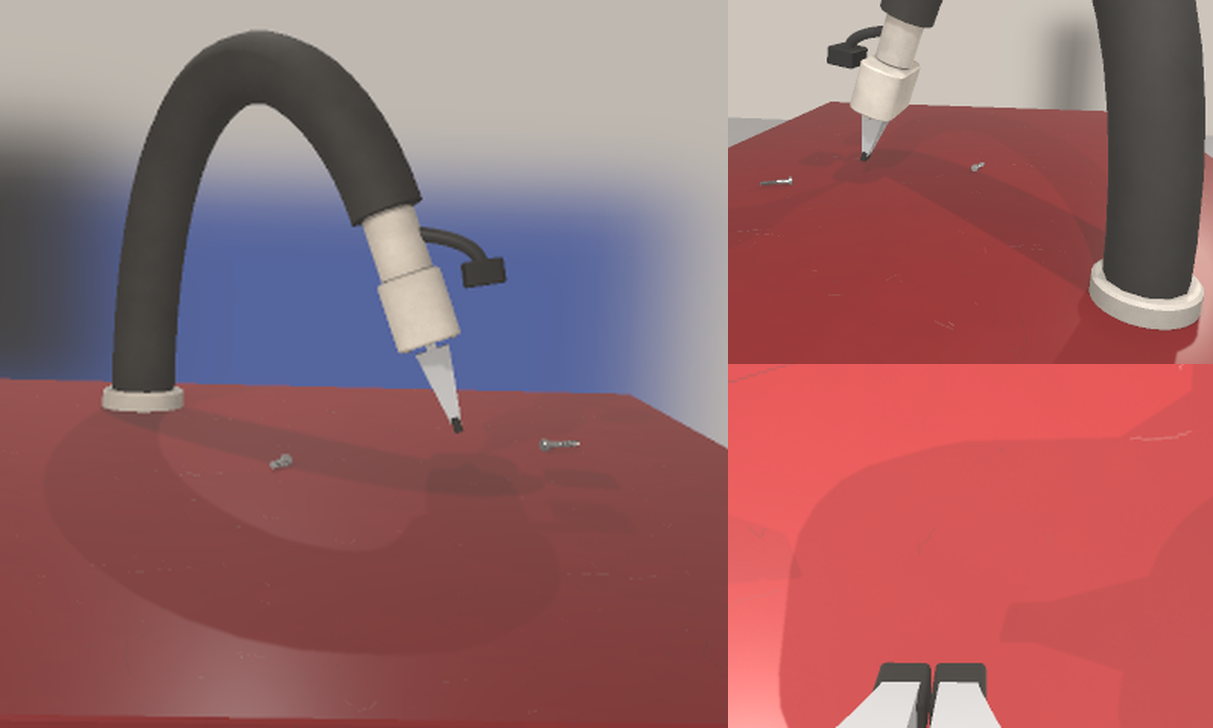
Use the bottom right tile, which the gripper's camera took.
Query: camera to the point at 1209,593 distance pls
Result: 6.4 inches
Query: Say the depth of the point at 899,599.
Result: 6.2 inches
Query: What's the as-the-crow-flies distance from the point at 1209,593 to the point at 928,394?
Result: 3.2 inches
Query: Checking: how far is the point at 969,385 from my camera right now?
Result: 6.3 inches
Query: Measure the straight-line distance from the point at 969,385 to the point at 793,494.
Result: 2.0 inches
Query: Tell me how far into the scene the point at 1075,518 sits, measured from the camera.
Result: 6.3 inches
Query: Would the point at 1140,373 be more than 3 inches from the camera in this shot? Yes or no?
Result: yes
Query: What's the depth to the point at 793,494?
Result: 6.2 inches
